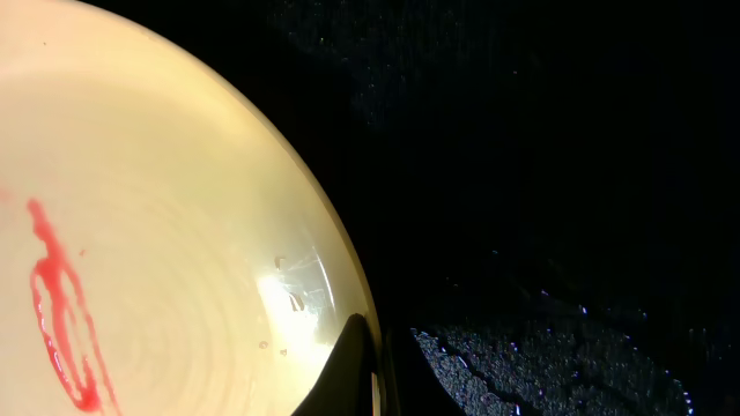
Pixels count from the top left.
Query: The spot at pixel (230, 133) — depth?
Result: Roughly 9.4 cm.
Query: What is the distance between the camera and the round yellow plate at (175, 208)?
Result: Estimated at 10.0 cm.
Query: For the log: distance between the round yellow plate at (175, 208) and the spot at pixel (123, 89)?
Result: ~3.3 cm
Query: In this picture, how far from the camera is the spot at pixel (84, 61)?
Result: Around 9.7 cm.
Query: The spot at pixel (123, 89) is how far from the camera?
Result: The depth is 9.7 cm.
